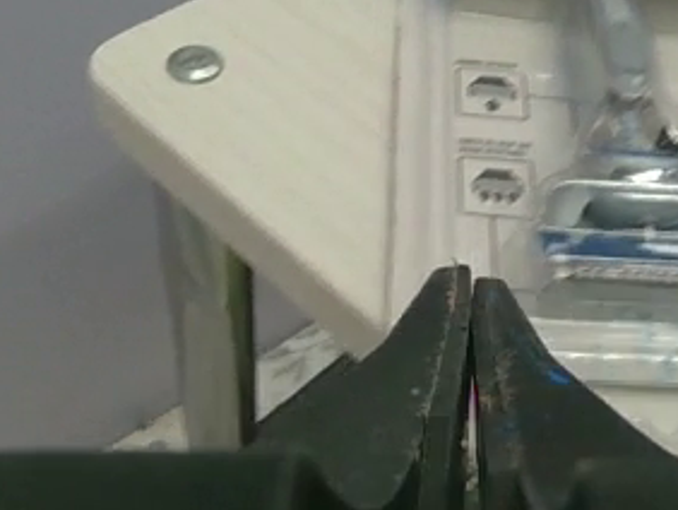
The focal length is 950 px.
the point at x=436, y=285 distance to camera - 135 mm
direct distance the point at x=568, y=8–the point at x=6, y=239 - 269 mm
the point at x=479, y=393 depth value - 95 mm
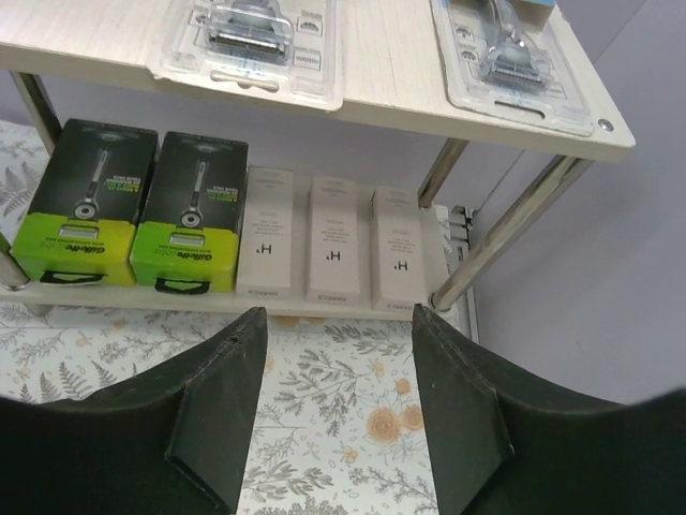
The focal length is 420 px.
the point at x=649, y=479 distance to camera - 40 mm
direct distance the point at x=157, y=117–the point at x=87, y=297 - 262 mm
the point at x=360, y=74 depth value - 253 mm
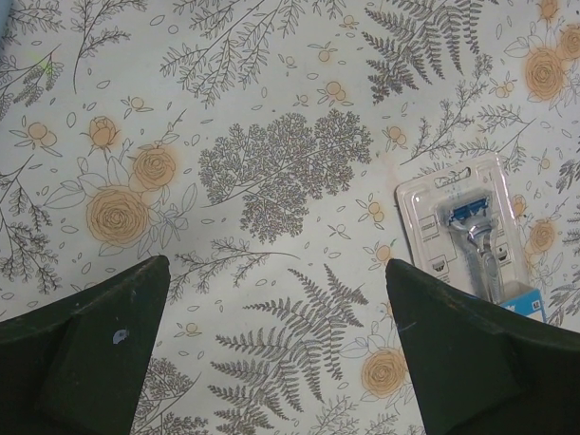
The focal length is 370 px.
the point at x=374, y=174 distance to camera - 291 mm
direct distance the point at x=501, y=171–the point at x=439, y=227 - 74 mm
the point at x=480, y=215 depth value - 305 mm
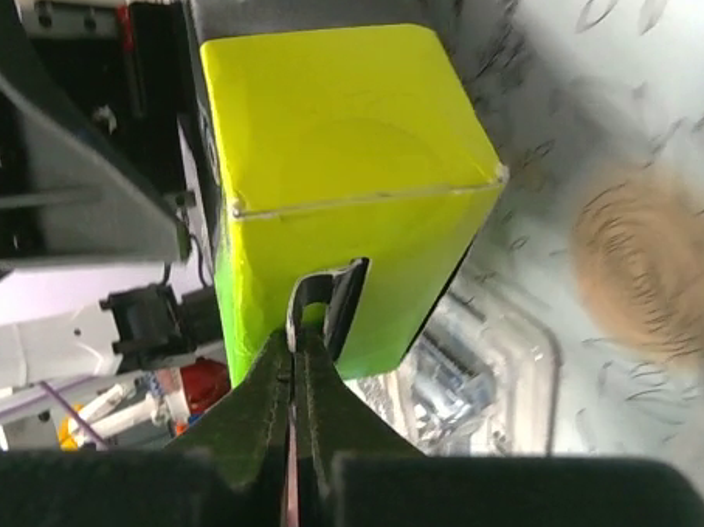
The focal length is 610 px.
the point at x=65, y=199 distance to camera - 192 mm
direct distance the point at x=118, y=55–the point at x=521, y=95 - 179 mm
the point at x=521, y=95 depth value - 158 mm
